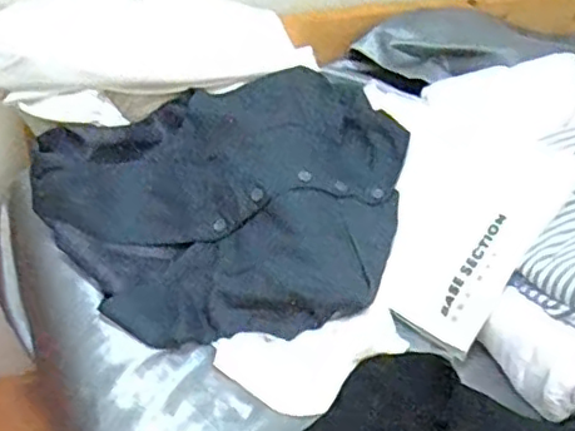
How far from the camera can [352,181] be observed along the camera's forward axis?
90.1 centimetres

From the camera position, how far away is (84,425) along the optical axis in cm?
71.7

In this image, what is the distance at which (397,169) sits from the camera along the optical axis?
0.93 metres

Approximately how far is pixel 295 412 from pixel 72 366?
0.857ft

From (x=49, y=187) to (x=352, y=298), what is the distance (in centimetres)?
40.6

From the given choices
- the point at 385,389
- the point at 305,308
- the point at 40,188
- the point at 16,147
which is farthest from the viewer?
the point at 16,147

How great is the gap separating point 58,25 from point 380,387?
68.3cm

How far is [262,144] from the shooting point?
3.012ft

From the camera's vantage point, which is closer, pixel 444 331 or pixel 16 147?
pixel 444 331

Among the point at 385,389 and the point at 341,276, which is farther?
the point at 341,276

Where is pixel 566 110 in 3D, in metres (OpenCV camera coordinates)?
(0.365, -0.135, 0.968)

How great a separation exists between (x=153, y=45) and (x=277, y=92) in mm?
231

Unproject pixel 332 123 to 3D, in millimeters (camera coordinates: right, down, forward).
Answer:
(58, -119, 952)

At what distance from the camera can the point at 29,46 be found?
1007mm

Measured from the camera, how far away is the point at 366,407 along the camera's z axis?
27.59 inches

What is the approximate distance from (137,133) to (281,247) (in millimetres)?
273

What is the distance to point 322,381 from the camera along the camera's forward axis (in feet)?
2.41

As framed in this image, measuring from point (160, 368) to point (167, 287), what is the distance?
101mm

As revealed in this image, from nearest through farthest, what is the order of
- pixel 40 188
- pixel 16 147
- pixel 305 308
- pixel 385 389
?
pixel 385 389 < pixel 305 308 < pixel 40 188 < pixel 16 147

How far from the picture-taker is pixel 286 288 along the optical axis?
801mm

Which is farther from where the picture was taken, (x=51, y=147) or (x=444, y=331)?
(x=51, y=147)

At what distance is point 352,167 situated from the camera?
2.995 ft

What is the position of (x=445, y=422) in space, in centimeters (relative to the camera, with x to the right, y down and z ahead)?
(15.4, 20.3, 69.3)
